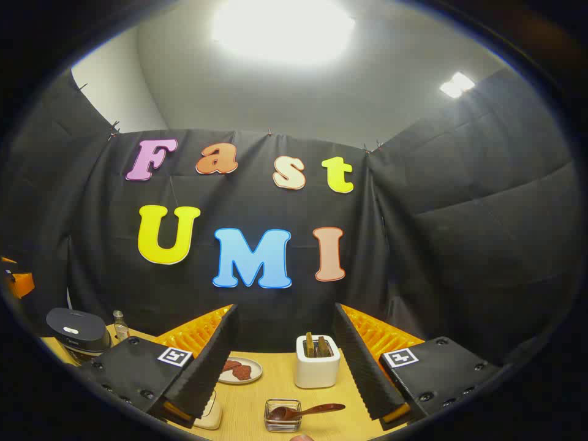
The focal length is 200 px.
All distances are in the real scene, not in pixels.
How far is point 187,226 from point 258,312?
584 millimetres

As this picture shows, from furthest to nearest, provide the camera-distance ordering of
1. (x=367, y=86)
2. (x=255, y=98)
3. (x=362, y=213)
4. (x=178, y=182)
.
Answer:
1. (x=255, y=98)
2. (x=367, y=86)
3. (x=362, y=213)
4. (x=178, y=182)

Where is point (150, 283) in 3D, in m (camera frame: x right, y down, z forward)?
(-0.694, 0.344, 0.729)

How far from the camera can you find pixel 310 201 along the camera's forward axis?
1126 millimetres

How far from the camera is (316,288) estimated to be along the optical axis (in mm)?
940

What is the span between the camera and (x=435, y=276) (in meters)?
0.713

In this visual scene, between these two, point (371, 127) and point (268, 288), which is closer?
point (268, 288)

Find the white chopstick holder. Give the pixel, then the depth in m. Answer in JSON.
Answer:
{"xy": [316, 367], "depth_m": 0.385}

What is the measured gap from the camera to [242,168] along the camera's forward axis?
109.9cm

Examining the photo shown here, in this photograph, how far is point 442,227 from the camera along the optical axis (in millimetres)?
737

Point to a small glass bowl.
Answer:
[283,425]

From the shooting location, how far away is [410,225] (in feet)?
3.095

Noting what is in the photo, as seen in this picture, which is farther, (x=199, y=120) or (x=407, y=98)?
(x=199, y=120)

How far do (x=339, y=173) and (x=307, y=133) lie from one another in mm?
2042

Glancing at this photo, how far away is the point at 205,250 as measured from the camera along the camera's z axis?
873 mm

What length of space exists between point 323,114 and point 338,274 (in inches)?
100.50

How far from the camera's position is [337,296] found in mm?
954

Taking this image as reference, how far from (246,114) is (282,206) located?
2.465 m

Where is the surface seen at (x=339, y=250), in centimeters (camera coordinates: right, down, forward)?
(25.0, 18.3, 105.0)

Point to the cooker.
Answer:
(76, 331)
